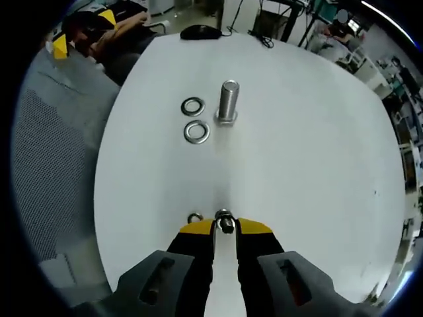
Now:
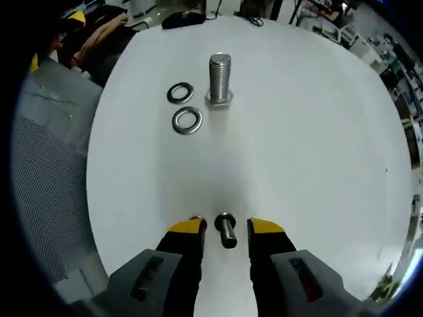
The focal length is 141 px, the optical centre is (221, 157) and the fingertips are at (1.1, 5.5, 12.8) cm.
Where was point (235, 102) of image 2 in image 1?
[239, 121]
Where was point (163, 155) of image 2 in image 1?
[173, 159]
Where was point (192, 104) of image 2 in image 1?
[202, 118]
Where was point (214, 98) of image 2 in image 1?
[222, 117]
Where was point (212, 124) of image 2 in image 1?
[218, 138]
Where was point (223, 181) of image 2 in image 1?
[222, 187]
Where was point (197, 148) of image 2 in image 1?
[202, 157]
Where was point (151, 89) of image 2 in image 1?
[165, 98]
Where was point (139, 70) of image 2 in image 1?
[155, 78]
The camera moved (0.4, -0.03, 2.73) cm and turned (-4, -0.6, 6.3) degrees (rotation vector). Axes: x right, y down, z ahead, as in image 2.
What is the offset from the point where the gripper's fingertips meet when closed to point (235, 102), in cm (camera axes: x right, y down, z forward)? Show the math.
In image 1: (239, 121)
Lens distortion: small
Without the rotation = (239, 121) rotated by (4, 0.6, -6.3) degrees = (236, 108)
Parallax in y = 108 - 102 = 6 px, too small to triangulate
Depth: about 16.3 cm
Right of the camera: about 1.7 cm
Down from the camera: about -6.9 cm
From the fingertips = (right, down, depth) - fingertips = (1.7, -6.9, 16.3) - (1.1, 5.5, 12.8) = (0.6, -12.4, 3.5) cm
Would closing now pinch that exact spot? no
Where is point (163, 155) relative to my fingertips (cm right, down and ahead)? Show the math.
In image 1: (173, 159)
Lens distortion: small
Without the rotation = (173, 159) rotated by (4, 0.6, -6.3) degrees = (175, 154)
Parallax in x = 175 - 163 = 12 px
Pixels from centre = 175 - 221 = -46 px
Depth = (focal length * move right - pixels from centre * move ahead) / parallax = (141 * 0.4 - (-46) * 2.73) / 12 = (56.4 - (-125.58)) / 12 = 181.98 / 12 = 15.2 cm
Right of the camera: about -6.7 cm
Down from the camera: about -0.3 cm
From the fingertips = (right, down, depth) - fingertips = (-6.7, -0.3, 15.2) - (1.1, 5.5, 12.8) = (-7.8, -5.8, 2.4) cm
Would closing now pinch that exact spot? no
